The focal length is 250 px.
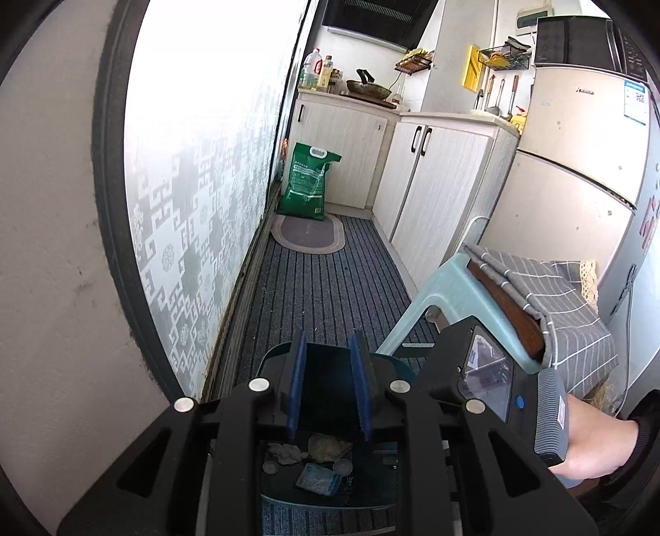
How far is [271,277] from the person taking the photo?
92.5cm

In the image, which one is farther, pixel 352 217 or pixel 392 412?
pixel 352 217

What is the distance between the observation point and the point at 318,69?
3.597 feet

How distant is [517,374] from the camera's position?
0.131 meters

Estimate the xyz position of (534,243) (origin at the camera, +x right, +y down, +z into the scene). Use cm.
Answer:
(50.0, -7.2, 45.9)

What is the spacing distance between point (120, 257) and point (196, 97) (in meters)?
0.183

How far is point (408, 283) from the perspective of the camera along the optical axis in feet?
3.328

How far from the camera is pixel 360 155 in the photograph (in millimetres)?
1376

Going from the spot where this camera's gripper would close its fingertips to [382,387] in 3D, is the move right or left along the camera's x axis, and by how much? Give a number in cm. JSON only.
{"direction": "right", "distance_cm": 1.9}

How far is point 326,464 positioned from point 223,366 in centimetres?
30.3

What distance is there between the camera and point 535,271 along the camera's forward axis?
31.7 cm

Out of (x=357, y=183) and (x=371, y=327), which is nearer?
(x=371, y=327)

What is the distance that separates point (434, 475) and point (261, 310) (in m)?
0.773

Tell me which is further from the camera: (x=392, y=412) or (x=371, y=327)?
(x=371, y=327)

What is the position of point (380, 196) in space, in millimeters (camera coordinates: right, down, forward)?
(319, -462, 1447)

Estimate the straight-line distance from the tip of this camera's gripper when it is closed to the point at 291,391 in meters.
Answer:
0.054

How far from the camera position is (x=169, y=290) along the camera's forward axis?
234 millimetres

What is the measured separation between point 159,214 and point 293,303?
670 mm

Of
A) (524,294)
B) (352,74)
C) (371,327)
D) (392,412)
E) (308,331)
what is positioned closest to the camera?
(392,412)

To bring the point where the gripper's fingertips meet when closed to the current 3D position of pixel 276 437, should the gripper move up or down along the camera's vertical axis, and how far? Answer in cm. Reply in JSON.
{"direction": "down", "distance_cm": 1.7}

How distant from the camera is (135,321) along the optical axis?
14.1cm

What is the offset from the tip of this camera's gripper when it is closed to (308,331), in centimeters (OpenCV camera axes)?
(-5.6, 14.0, 61.5)

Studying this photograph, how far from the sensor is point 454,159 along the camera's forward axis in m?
0.724

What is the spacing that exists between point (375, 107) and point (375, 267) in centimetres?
92.8

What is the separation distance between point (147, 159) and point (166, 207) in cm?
6.0

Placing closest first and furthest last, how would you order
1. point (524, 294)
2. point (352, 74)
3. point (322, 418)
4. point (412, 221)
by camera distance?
point (524, 294) < point (322, 418) < point (412, 221) < point (352, 74)

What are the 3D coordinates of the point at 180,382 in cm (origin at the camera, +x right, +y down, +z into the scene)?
(-19.3, 14.2, 26.9)
